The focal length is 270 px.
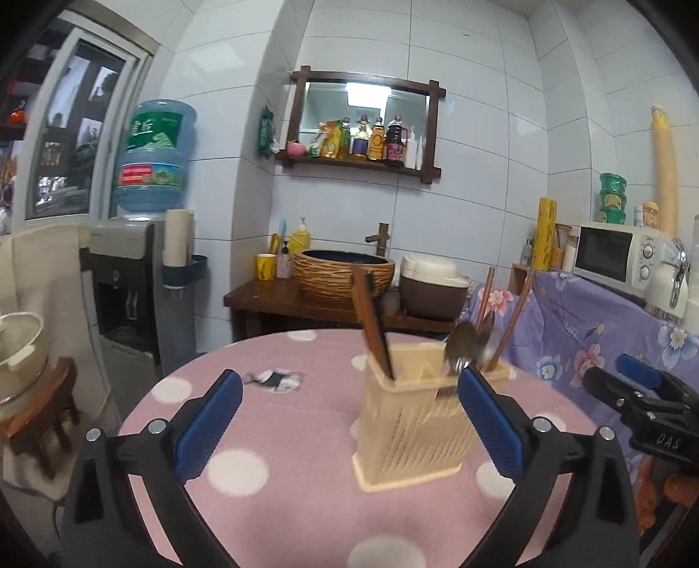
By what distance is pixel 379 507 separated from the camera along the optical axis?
21.5 cm

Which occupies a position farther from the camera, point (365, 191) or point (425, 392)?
point (365, 191)

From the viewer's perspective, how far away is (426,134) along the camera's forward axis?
108.5cm

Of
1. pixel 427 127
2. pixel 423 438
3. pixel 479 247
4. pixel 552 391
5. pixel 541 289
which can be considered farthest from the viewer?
pixel 479 247

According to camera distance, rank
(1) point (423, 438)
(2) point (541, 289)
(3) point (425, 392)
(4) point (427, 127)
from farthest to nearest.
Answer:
(4) point (427, 127)
(2) point (541, 289)
(1) point (423, 438)
(3) point (425, 392)

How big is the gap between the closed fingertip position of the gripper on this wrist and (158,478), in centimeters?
10.1

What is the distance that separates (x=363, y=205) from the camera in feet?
3.967

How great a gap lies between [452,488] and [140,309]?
34.91 inches

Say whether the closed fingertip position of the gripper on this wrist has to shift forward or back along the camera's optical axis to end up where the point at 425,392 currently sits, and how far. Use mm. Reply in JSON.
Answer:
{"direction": "forward", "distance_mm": 72}

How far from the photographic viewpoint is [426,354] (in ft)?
0.896

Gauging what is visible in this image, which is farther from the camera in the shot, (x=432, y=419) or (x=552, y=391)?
(x=552, y=391)

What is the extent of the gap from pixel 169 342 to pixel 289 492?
776 mm

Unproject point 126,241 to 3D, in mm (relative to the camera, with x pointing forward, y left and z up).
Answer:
(570, 655, 150)

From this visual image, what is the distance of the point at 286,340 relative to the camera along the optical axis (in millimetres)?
588

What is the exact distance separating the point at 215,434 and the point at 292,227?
4.050ft

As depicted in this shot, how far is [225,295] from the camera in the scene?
84.5cm

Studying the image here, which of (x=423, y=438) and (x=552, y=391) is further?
(x=552, y=391)

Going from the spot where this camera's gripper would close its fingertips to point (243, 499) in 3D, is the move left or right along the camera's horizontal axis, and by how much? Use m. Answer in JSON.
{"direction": "left", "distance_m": 0.110}

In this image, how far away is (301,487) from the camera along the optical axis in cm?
23.2

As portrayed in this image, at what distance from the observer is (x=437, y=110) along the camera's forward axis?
1.042m

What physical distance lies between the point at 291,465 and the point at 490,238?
1346mm

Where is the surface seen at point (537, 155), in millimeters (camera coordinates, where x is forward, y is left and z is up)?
(1095, -1059, 778)

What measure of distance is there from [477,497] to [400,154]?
1174 millimetres

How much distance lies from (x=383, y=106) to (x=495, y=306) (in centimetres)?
106.0

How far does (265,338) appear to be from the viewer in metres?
0.580

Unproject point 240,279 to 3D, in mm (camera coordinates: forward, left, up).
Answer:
(986, 428, 54)

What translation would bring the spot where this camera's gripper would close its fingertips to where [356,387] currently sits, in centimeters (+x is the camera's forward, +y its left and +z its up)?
(31.3, -1.2, -12.8)
